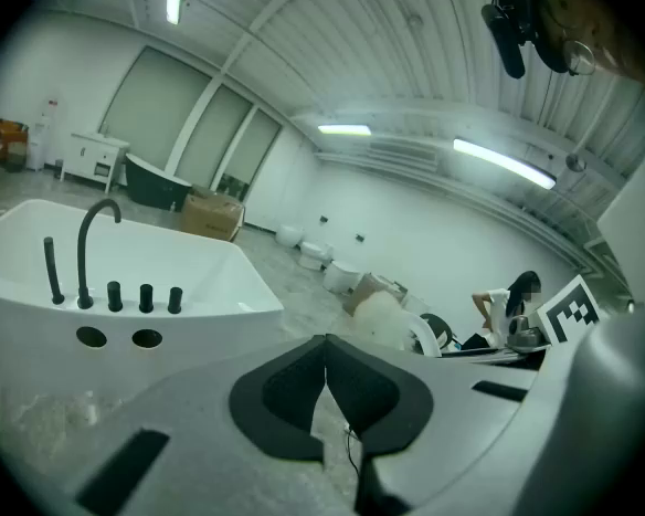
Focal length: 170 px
Point (181, 366) lies at roughly 1.6 feet from the camera.
Point (219, 296) lies at roughly 3.5 feet from the camera.
Point (369, 125) lies at roughly 7.0 feet from the camera.
Point (434, 259) lies at roughly 8.5 feet from the camera.
Point (296, 179) lies at roughly 13.6 feet from the camera.
